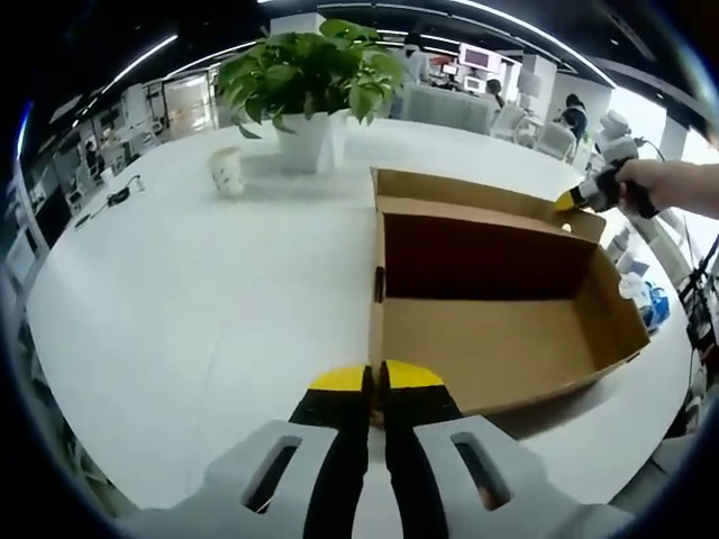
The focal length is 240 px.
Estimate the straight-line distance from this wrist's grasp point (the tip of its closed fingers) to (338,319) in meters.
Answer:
0.105

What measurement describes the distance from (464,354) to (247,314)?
21.8 centimetres

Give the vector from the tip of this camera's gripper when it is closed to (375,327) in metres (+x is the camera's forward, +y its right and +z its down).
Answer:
(-0.002, 0.006, -0.015)

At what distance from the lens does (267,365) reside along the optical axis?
0.185m

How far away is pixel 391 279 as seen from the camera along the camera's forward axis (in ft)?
0.770

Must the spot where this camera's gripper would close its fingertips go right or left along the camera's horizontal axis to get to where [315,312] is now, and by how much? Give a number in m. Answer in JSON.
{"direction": "left", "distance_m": 0.052}

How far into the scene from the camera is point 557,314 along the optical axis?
230mm

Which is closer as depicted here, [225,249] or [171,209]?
[225,249]

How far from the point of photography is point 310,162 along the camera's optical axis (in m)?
0.432

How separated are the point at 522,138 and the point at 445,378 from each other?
319.1cm

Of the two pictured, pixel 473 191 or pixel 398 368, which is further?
pixel 473 191

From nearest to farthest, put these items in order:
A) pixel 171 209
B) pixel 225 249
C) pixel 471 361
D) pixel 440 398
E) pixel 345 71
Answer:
pixel 440 398 → pixel 471 361 → pixel 225 249 → pixel 345 71 → pixel 171 209

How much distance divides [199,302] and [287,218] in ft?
0.579

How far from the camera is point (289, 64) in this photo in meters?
0.265

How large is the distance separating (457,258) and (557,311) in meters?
0.175

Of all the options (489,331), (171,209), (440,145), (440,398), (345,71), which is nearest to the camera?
(440,398)

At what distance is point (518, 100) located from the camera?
2496mm

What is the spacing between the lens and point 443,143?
0.662 metres

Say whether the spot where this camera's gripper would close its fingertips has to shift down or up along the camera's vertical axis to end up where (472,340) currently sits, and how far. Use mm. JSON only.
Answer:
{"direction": "down", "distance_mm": 29}

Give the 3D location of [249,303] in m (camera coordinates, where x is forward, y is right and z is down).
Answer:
(0.229, -0.128, 0.047)

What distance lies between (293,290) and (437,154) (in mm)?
525

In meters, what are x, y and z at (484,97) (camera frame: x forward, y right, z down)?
(2.050, 1.338, -1.894)

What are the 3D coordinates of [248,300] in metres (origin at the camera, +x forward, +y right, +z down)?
(0.232, -0.131, 0.044)

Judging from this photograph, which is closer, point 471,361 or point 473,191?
point 471,361

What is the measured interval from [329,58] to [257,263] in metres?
0.332

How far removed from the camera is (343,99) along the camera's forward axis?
13.40 inches

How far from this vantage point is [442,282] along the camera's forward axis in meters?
0.237
